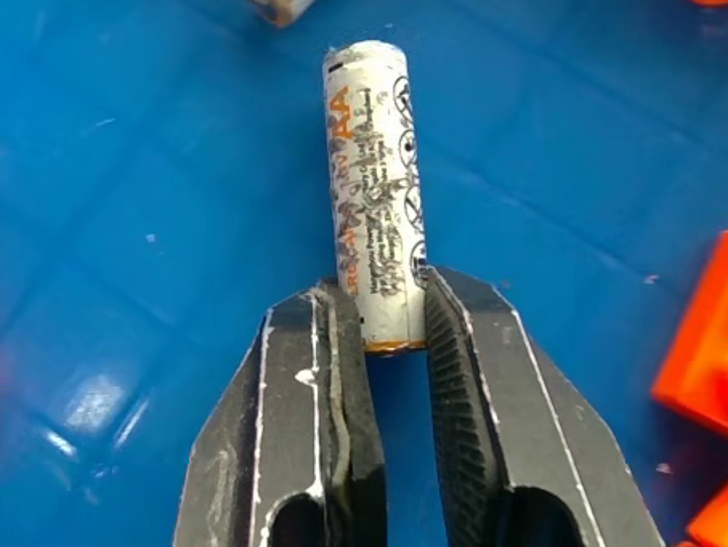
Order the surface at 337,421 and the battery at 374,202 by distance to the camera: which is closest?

surface at 337,421

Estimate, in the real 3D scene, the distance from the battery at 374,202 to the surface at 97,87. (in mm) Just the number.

58

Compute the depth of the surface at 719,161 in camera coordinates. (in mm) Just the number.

120

